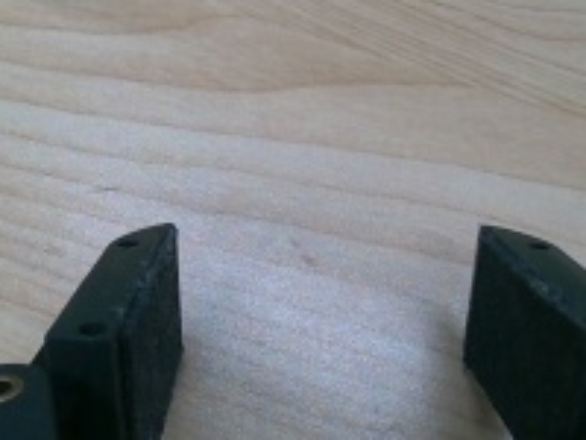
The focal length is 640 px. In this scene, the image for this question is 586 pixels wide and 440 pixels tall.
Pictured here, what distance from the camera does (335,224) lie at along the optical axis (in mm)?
124

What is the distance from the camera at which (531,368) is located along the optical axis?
79mm

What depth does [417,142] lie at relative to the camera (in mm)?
135

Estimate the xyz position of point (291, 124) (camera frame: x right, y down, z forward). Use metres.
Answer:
(0.000, -0.020, 0.136)

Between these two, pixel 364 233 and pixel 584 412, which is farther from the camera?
pixel 364 233

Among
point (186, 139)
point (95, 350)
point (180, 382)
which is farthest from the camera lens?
point (186, 139)

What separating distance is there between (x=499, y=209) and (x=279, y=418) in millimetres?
60

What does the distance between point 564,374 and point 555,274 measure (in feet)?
0.046

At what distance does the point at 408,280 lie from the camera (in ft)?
0.388

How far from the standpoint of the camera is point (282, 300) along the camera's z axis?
0.115m

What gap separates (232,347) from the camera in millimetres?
110

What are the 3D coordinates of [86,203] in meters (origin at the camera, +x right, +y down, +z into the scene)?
(-0.041, -0.003, 0.124)

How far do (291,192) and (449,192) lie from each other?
32 mm

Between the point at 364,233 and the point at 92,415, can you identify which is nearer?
the point at 92,415

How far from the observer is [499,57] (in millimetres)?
148

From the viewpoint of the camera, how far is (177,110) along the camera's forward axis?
137 millimetres

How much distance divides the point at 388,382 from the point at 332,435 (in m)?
0.013

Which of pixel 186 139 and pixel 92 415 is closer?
pixel 92 415

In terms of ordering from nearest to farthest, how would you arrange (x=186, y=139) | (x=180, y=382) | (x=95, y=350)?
(x=95, y=350)
(x=180, y=382)
(x=186, y=139)

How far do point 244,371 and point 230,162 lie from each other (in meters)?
0.044

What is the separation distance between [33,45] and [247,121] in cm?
5.4

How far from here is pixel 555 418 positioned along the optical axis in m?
0.074

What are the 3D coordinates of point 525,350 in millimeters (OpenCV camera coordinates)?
(29, 16, 80)
